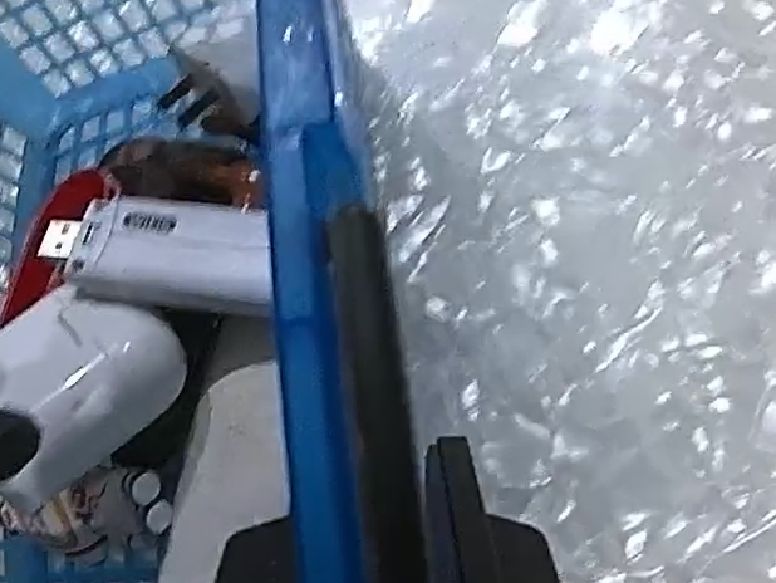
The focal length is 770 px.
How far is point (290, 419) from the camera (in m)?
0.09
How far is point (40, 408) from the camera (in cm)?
18.0
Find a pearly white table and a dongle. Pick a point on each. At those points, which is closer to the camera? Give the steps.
Pearly white table: at (754, 112), depth ≈ 22.3 cm
Dongle: at (175, 250), depth ≈ 20.2 cm
Depths: 20.2 < 22.3
Closer: dongle
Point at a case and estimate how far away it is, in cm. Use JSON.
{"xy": [74, 390], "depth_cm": 18.4}
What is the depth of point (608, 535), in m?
0.19
